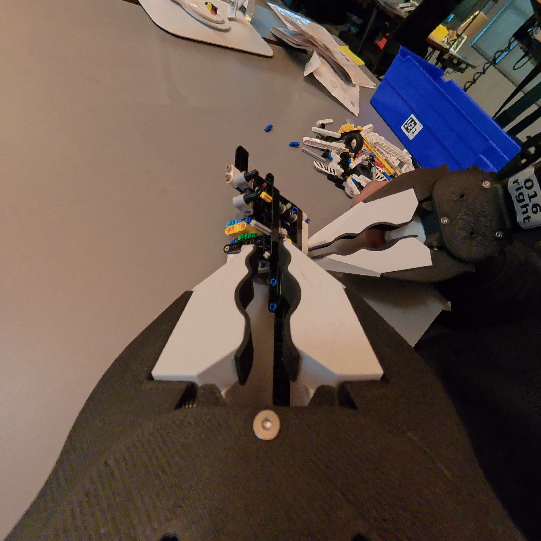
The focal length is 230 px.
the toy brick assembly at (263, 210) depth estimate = 0.163 m.
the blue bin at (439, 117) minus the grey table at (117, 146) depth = 0.240 m.
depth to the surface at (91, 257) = 0.155 m.
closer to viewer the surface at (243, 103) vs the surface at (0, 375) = The surface at (0, 375).
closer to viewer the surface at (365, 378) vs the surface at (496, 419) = The surface at (365, 378).
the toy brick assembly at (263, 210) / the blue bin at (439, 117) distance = 0.506 m.
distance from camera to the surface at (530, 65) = 3.826 m.
